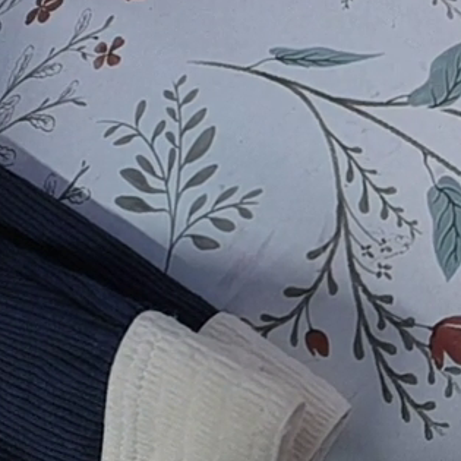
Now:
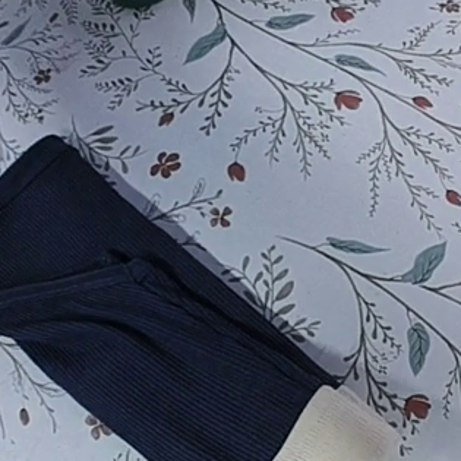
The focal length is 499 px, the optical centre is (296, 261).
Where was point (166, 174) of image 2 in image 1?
[43, 18]
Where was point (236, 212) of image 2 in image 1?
[130, 42]
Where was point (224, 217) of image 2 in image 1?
[113, 52]
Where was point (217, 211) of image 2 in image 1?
[104, 46]
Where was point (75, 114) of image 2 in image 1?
out of view
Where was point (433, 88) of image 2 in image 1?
out of view
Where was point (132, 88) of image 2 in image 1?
out of view
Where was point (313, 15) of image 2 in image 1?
out of view
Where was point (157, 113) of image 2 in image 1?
out of view
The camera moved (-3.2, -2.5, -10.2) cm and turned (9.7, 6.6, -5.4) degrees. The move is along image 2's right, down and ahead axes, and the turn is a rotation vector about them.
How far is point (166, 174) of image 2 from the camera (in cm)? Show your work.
Same point in image 1: (43, 18)
Lens distortion: too large to triangulate
Depth by eye ≈ 25.3 cm
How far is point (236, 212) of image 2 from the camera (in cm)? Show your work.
Same point in image 1: (130, 42)
Lens distortion: too large to triangulate
Depth by eye ≈ 24.3 cm
